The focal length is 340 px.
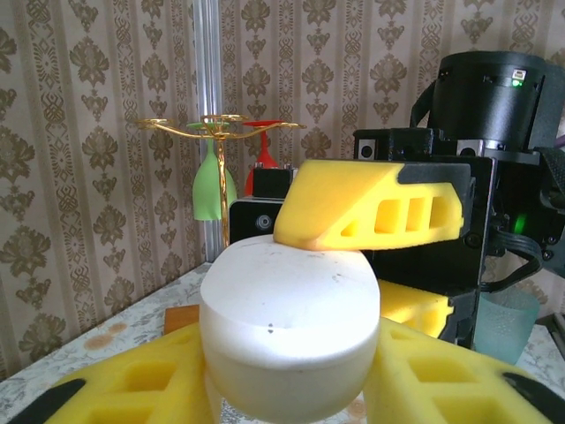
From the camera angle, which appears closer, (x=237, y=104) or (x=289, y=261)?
(x=289, y=261)

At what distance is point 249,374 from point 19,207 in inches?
21.52

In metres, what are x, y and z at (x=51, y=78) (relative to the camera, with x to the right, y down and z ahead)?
(-0.338, -0.194, 0.491)

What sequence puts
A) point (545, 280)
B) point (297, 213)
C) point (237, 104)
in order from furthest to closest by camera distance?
point (237, 104), point (545, 280), point (297, 213)

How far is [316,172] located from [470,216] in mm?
67

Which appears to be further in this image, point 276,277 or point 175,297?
point 175,297

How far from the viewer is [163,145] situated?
27.86 inches

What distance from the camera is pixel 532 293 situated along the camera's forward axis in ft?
2.066

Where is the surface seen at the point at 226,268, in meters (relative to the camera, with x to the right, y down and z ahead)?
(-0.013, 0.013, 0.078)

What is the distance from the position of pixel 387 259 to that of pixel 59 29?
0.580 m

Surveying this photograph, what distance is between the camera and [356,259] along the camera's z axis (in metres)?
0.086

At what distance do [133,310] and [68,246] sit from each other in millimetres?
169

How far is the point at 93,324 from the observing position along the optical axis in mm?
594

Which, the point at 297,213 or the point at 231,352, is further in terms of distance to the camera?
the point at 297,213

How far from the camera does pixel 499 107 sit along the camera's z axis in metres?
0.185

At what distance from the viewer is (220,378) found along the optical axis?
0.217ft

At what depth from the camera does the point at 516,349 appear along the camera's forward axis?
474 mm

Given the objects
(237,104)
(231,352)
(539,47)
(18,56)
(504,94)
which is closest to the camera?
(231,352)

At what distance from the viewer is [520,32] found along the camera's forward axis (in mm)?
560

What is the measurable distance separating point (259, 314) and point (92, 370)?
33 mm

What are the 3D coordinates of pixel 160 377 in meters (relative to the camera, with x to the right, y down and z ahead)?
(-0.025, 0.033, 0.067)

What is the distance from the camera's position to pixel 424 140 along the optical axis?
146 millimetres

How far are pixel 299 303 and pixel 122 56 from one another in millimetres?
667
